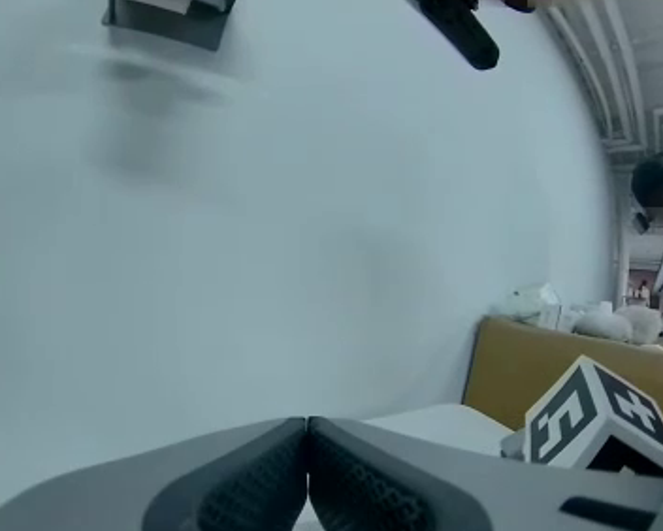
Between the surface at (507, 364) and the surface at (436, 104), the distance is 65.7 centimeters.
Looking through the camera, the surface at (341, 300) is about 49.1 centimeters away.
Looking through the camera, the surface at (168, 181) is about 33.8 centimeters away.
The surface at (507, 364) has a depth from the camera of 64.9 centimeters.
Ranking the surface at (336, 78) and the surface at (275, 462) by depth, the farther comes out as the surface at (336, 78).
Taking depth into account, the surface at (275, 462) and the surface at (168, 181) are 37.1 centimeters apart.
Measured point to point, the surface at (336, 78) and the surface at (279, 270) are 35.8 centimeters apart.
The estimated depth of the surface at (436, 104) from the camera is 60.4 centimeters.
